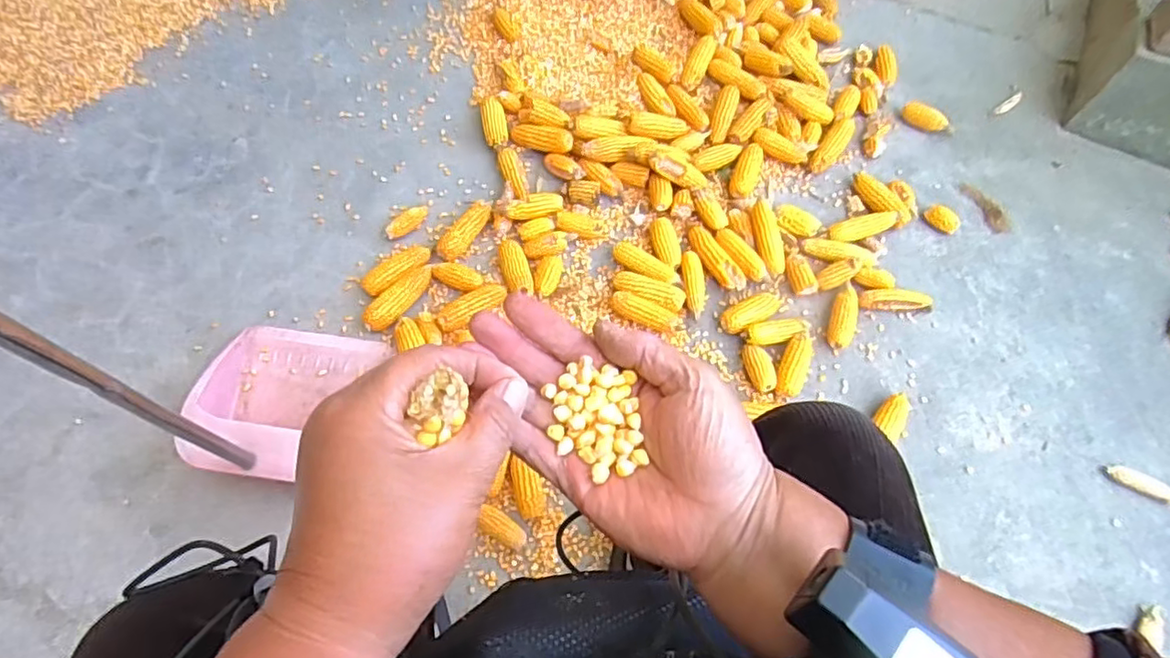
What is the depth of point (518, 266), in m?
1.098
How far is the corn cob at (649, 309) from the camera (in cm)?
108.3
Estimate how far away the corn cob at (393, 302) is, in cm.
109.6
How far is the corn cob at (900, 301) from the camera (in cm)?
112.0
